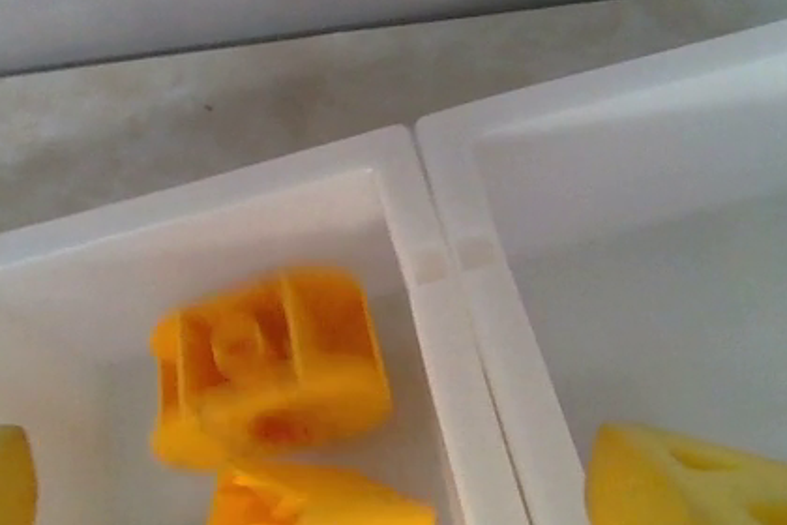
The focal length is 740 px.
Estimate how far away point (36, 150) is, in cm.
28.8
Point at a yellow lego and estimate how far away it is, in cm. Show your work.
Pixel: (267, 364)
Edge pixels: (159, 388), (377, 342)
Apparent size = sqrt((377 - 159)^2 + (388 - 342)^2) = 223 px
True size ≈ 5.9 cm
Depth = focal length * true size / apparent size = 740 * 5.9 / 223 = 19.6 cm
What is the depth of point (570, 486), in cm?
12.6
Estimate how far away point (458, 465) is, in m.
0.13
